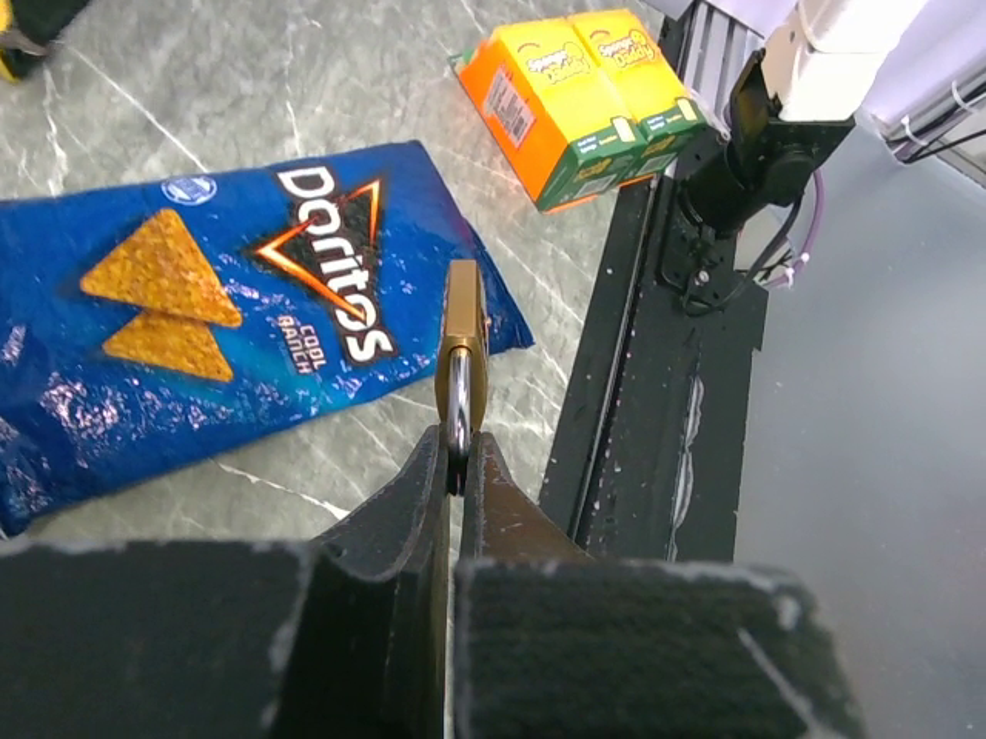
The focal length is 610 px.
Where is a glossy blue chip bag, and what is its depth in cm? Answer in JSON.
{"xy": [94, 422], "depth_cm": 29.4}
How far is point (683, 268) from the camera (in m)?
0.505
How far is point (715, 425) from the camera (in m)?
0.469
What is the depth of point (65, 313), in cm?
29.8
